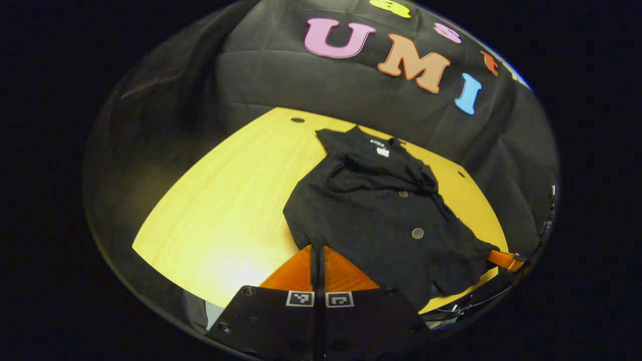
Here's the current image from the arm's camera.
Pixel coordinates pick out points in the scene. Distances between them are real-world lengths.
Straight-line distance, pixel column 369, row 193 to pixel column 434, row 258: 0.19 metres.
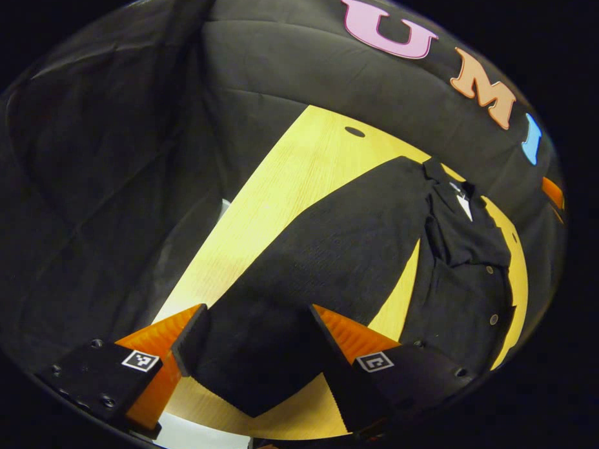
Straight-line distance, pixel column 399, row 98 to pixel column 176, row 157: 0.71 metres.
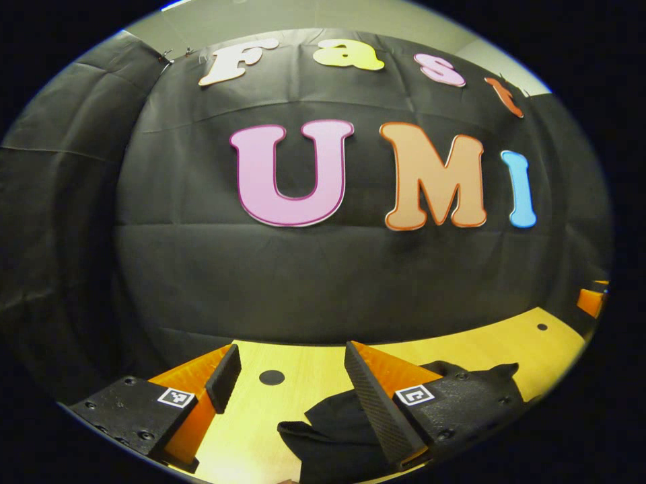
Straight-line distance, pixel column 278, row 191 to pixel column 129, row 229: 0.48 metres.
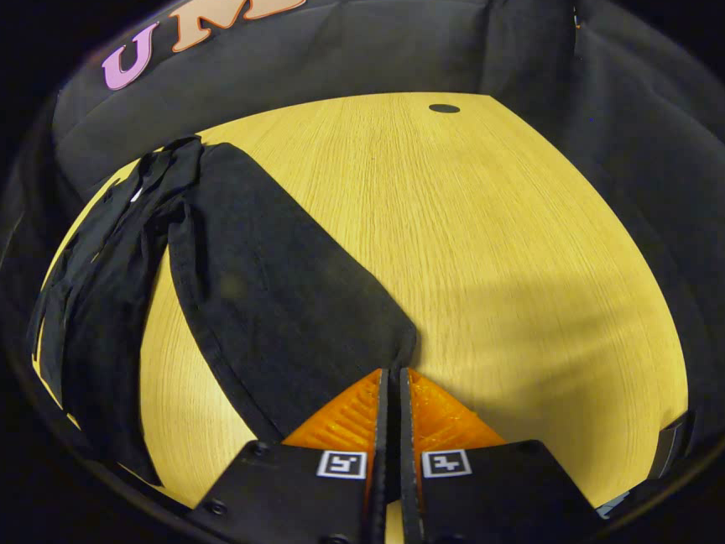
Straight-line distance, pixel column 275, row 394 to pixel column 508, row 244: 0.22 metres.
